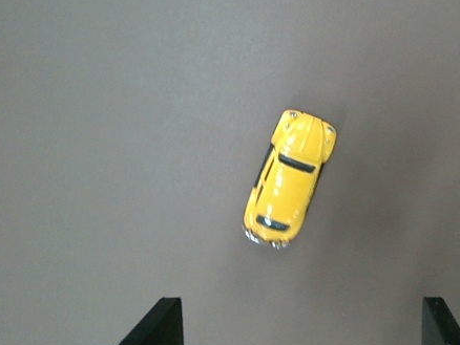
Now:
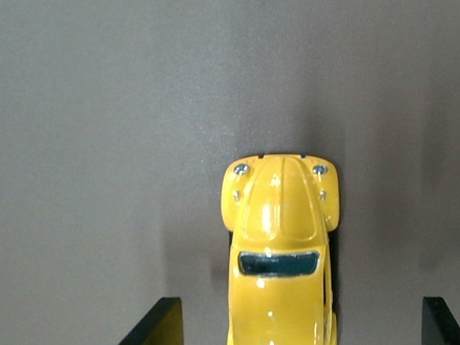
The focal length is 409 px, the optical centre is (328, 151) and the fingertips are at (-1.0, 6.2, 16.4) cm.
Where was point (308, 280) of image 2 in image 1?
[307, 176]
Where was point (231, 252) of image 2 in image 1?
[273, 151]
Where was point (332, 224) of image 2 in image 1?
[325, 158]
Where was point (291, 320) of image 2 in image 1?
[291, 189]
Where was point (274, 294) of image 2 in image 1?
[288, 175]
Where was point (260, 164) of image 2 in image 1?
[302, 116]
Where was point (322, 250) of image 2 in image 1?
[318, 166]
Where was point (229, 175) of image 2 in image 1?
[286, 115]
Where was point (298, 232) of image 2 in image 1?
[309, 153]
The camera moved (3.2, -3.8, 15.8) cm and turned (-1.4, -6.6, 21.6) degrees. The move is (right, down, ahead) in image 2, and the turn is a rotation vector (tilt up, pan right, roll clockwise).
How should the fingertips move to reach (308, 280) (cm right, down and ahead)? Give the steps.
Same point in image 1: (307, 176)
Lens distortion: small
Without the rotation = (307, 176) rotated by (1.4, 6.6, -21.6) degrees = (362, 163)
Shift in y = 163 - 280 = -117 px
Pixels from centre = 163 - 151 = 12 px
Depth = (focal length * move down - pixels from centre * move ahead) / shift = (409 * (-3.8) - 12 * 15.8) / (-117) = (-1554.2 - 189.6) / (-117) = -1743.8 / (-117) = 14.9 cm
Right of the camera = (x - centre x) * depth / focal length = (308 - 328) * 14.9 / 409 = -0.7 cm
Down from the camera = (y - centre y) * depth / focal length = (280 - 151) * 14.9 / 409 = 4.7 cm
Offset = (right, down, depth) - fingertips = (-0.7, 4.7, 14.9) - (-1.0, 6.2, 16.4) = (0.3, -1.5, -1.5) cm
Would the fingertips close on that exact spot? maybe
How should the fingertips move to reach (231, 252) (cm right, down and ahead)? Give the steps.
Same point in image 1: (273, 151)
Lens distortion: small
Without the rotation = (273, 151) rotated by (1.4, 6.6, -21.6) degrees = (321, 153)
Shift in y = 153 - 252 = -99 px
Pixels from centre = 153 - 151 = 2 px
Depth = (focal length * move down - pixels from centre * move ahead) / shift = (409 * (-3.8) - 2 * 15.8) / (-99) = (-1554.2 - 31.6) / (-99) = -1585.8 / (-99) = 16.0 cm
Right of the camera = (x - centre x) * depth / focal length = (231 - 328) * 16.0 / 409 = -3.8 cm
Down from the camera = (y - centre y) * depth / focal length = (252 - 151) * 16.0 / 409 = 4.0 cm
Offset = (right, down, depth) - fingertips = (-3.8, 4.0, 16.0) - (-1.0, 6.2, 16.4) = (-2.8, -2.2, -0.4) cm
Would the fingertips close on that exact spot? no
